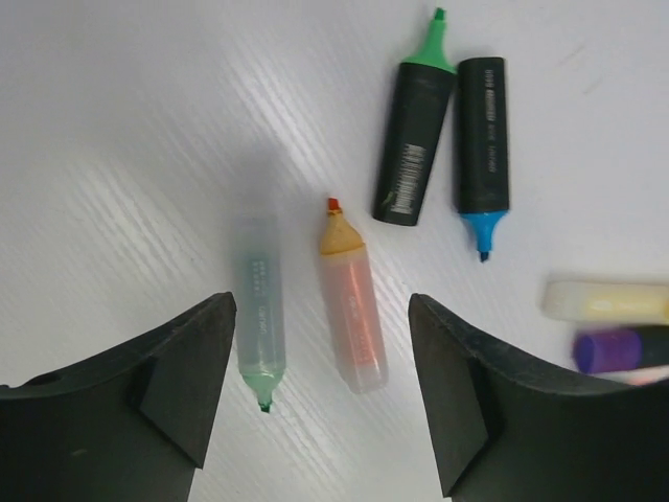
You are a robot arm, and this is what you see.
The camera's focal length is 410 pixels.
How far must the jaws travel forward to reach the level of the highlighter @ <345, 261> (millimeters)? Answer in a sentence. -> Moving straight along its axis, the tool tip reaches the level of the highlighter @ <345, 261> after 40 mm.
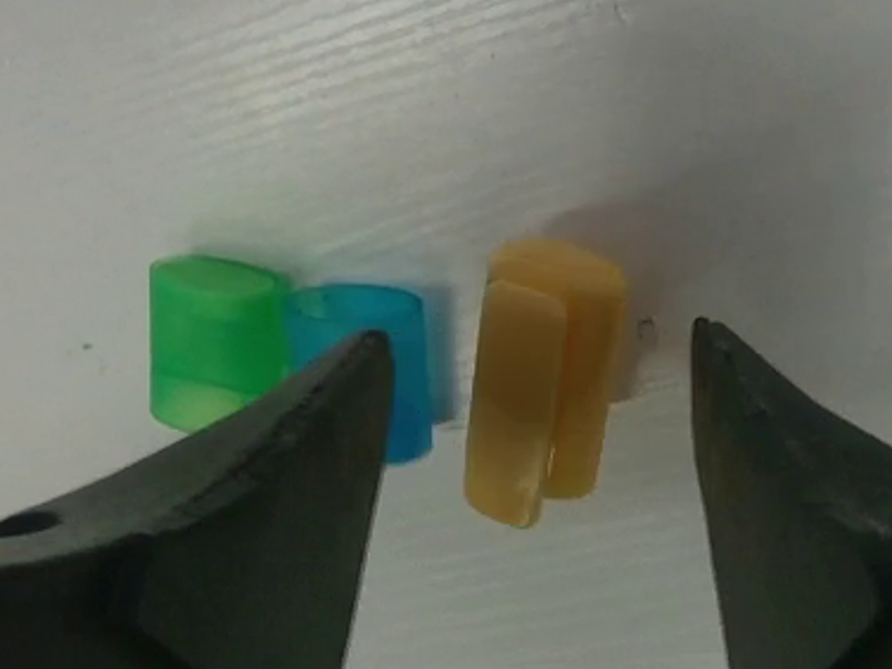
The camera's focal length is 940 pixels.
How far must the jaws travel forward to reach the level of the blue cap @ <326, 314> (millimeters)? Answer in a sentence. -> Moving straight along its axis, the tool tip reaches the level of the blue cap @ <326, 314> after 15 mm.
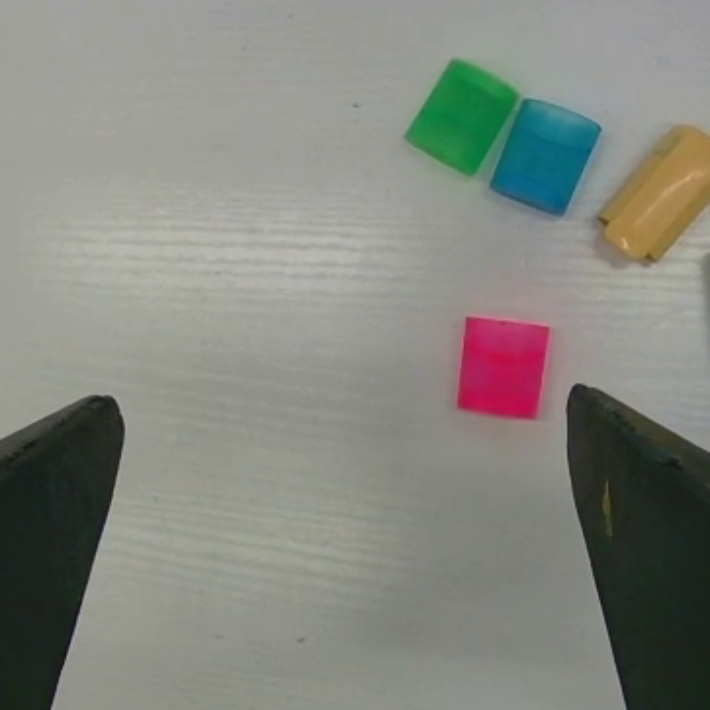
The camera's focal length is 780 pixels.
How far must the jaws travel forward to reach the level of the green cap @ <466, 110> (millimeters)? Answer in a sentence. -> Moving straight along its axis, the tool tip reaches the level of the green cap @ <466, 110> after 127 mm.
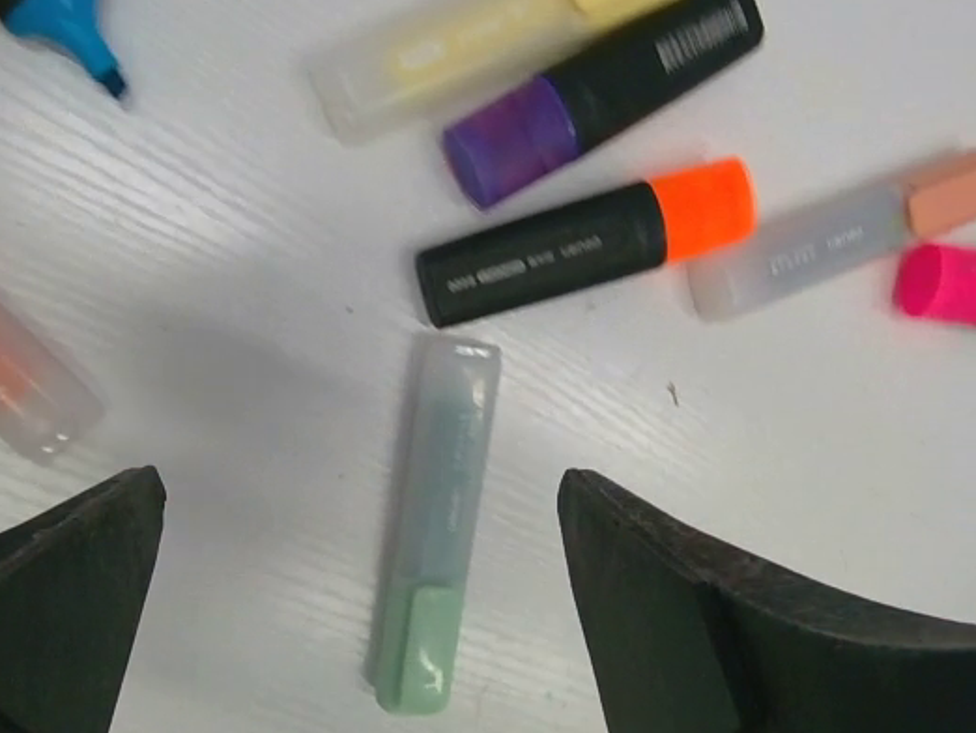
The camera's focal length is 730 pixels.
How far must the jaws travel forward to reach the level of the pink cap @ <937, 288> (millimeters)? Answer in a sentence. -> Moving straight along its axis, the tool tip reaches the level of the pink cap @ <937, 288> after 98 mm.
